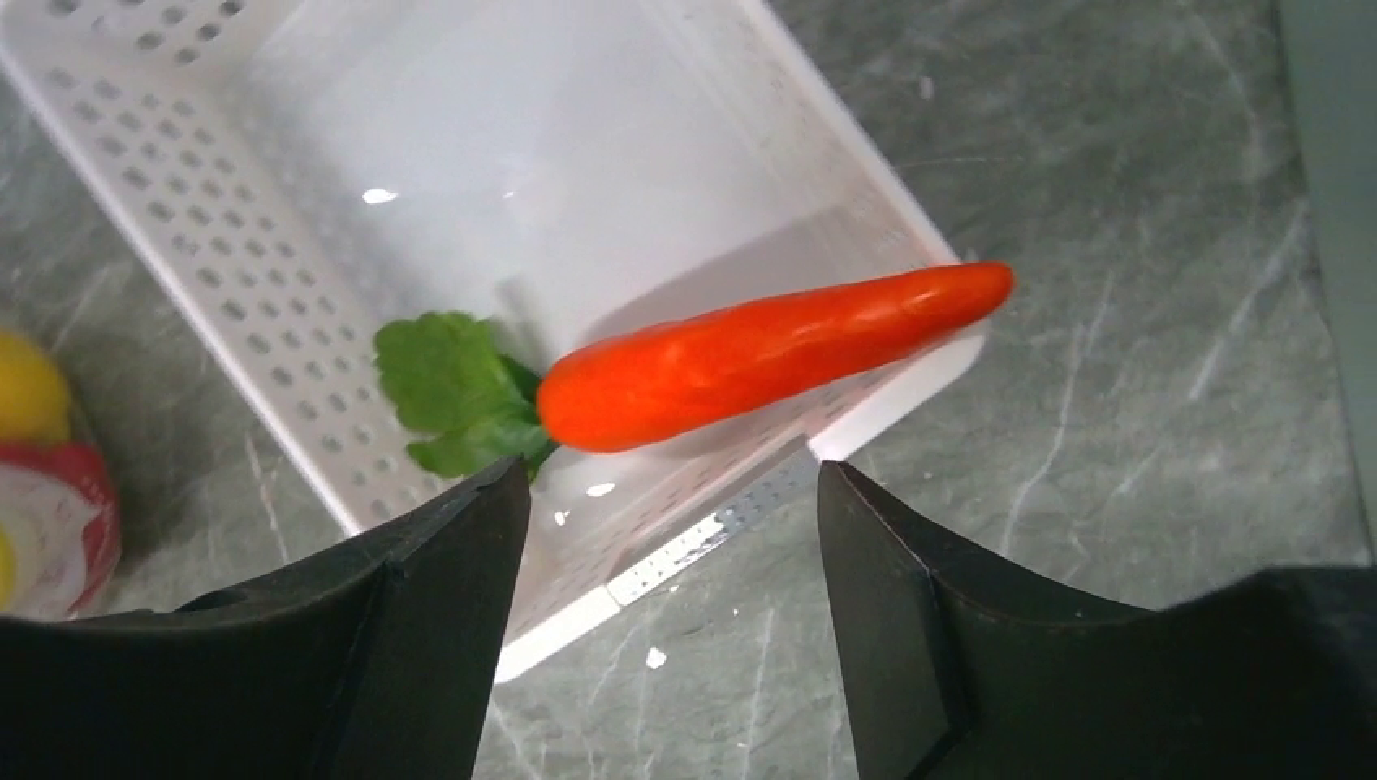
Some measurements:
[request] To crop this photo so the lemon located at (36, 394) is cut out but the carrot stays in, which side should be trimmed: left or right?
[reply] left
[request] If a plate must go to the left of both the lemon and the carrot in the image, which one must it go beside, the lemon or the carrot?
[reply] the lemon
